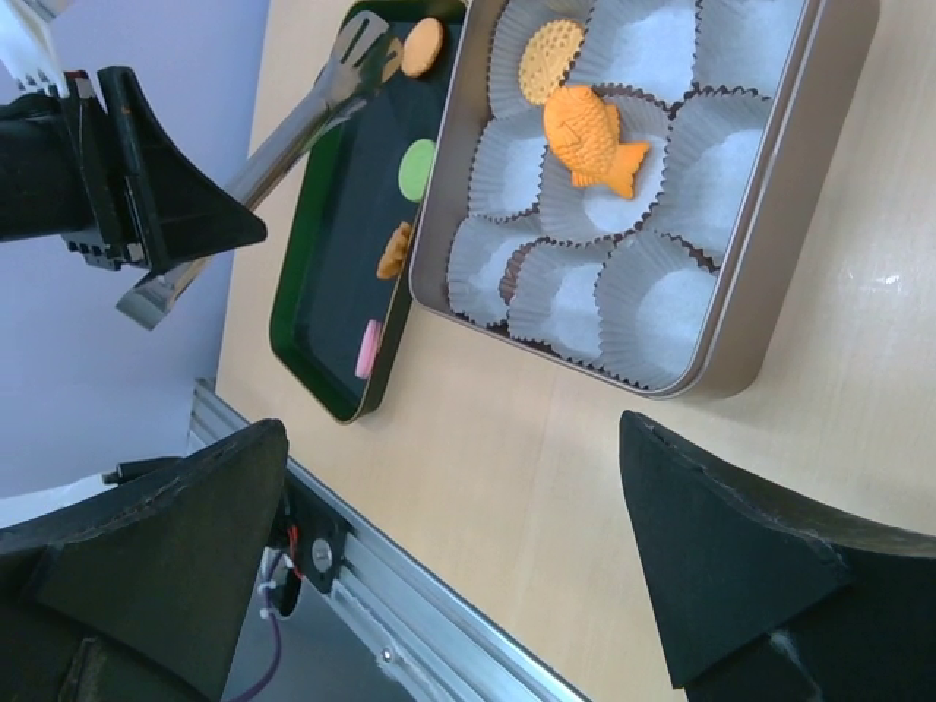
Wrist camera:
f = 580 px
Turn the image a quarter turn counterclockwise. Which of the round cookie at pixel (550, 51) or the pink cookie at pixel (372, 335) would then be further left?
The round cookie.
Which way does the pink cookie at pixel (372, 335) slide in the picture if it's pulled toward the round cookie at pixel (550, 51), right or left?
Right.
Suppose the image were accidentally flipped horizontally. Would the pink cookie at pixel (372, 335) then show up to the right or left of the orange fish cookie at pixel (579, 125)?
Right.
